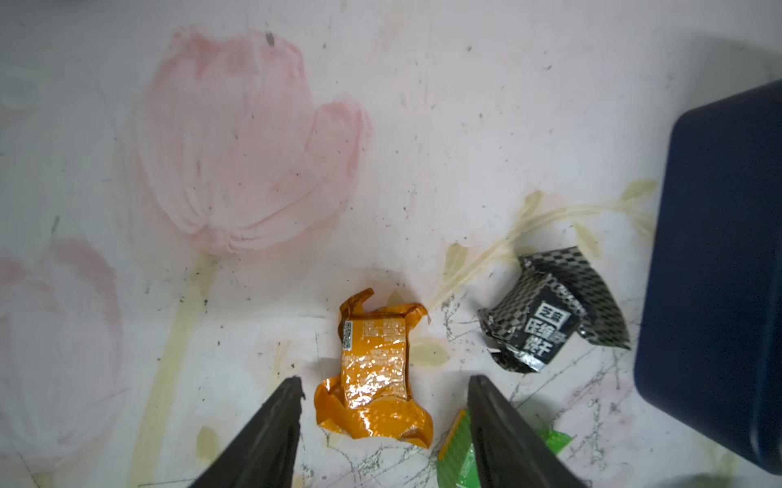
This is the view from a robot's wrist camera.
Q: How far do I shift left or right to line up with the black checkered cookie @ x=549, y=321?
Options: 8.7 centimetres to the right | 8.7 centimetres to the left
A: 8.7 centimetres to the right
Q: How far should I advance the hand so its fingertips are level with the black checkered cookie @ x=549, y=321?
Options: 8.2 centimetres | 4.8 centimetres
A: 4.8 centimetres
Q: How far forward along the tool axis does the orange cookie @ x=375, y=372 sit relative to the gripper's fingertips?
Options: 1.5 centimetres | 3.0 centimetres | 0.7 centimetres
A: 3.0 centimetres
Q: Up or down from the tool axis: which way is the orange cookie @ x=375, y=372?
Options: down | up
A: down
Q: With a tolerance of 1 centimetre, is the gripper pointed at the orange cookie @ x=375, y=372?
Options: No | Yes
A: No
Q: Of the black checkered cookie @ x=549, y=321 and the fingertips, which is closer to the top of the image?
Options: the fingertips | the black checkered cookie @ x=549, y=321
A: the black checkered cookie @ x=549, y=321
